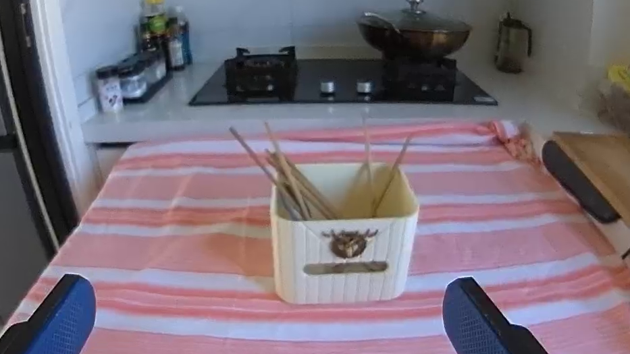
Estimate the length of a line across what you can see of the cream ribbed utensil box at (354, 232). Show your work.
Actual size ≈ 15.8 cm
Opposite edges: (271, 235), (415, 230)
Size in the image = sqrt((415 - 271)^2 + (235 - 230)^2) = 144 px
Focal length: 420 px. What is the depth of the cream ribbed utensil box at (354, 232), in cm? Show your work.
Depth = focal length * actual size / size in the image = 420 * 15.8 / 144 = 46.1 cm
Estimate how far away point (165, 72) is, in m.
1.253
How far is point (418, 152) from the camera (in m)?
0.813
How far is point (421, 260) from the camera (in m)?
0.533
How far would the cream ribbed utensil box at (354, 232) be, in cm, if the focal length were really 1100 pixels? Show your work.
Depth = focal length * actual size / size in the image = 1100 * 15.8 / 144 = 120.7 cm
